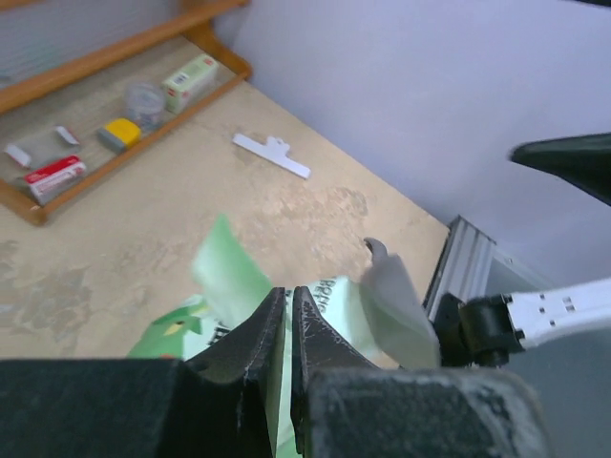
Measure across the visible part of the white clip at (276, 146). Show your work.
Actual size ≈ 4.9 cm
Edges: (269, 161), (280, 138)
Size in pixels = √((280 − 269)² + (161 − 138)²) = 25 px
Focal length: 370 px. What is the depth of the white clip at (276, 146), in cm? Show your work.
Depth = focal length × actual size / size in pixels = 370 × 4.9 / 25 = 72.5 cm
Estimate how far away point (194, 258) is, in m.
0.529
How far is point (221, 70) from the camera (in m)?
0.747
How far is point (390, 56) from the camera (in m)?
0.626
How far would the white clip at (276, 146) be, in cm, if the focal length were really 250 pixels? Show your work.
Depth = focal length × actual size / size in pixels = 250 × 4.9 / 25 = 49.0 cm
